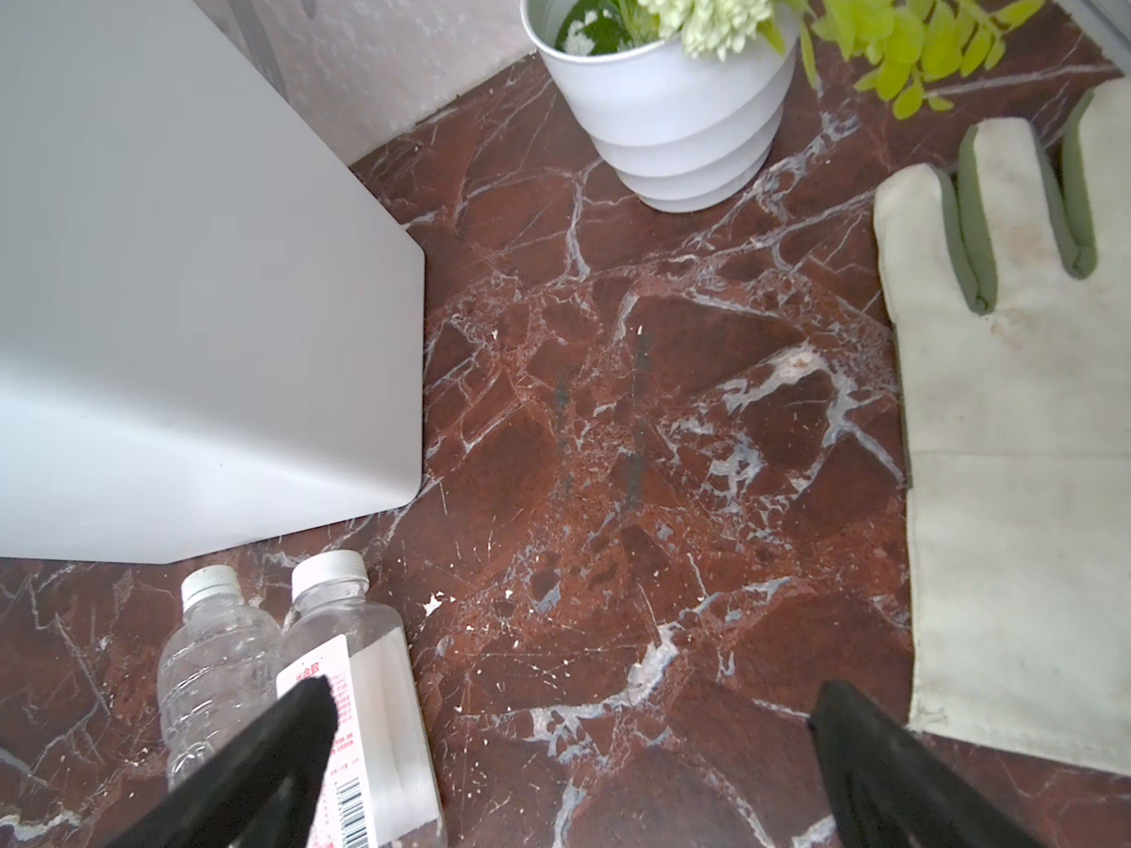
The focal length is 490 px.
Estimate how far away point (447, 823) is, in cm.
24.8
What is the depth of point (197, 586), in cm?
31.1
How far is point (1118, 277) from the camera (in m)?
0.192
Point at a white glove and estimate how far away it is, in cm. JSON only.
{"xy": [1094, 402], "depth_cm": 18.6}
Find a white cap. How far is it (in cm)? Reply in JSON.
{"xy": [336, 565], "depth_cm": 28.3}
